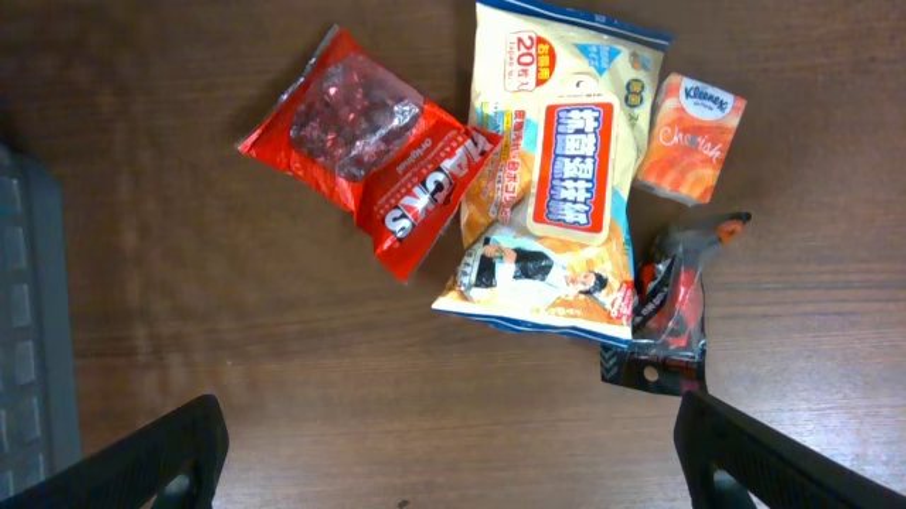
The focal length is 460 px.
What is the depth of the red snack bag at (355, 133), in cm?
30.7
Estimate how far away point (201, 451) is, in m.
0.09
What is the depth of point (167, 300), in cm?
33.9
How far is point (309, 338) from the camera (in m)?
0.34
